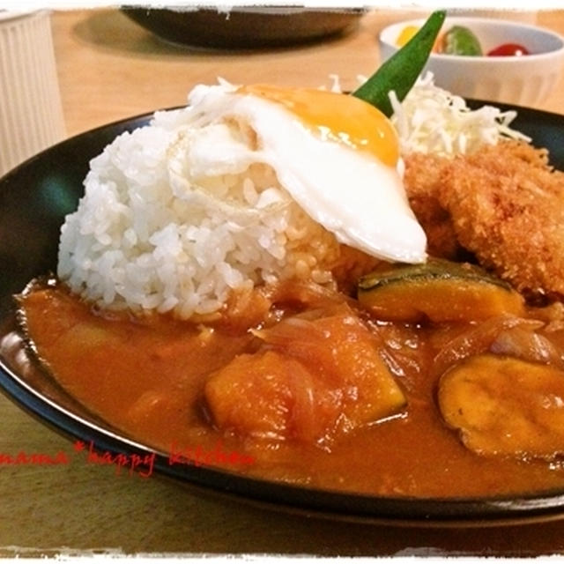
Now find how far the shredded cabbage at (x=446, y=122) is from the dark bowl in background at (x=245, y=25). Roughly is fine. 27 cm.
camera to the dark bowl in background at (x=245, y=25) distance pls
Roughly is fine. 77 cm.
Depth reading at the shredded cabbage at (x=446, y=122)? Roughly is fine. 54 cm.
